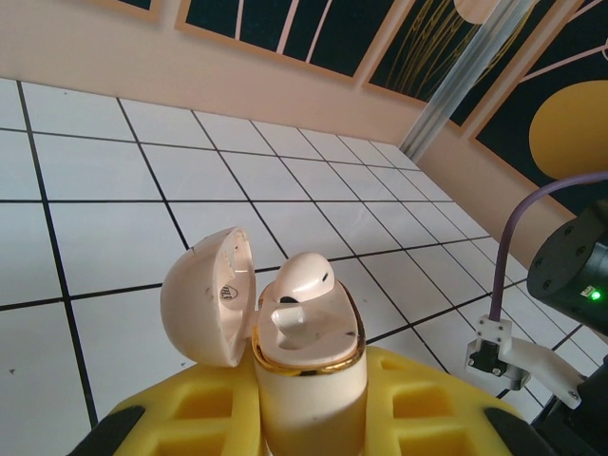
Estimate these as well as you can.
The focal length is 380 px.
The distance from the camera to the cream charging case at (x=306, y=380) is six centimetres.
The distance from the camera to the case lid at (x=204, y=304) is six centimetres.
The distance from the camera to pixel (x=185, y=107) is fifty-three centimetres.
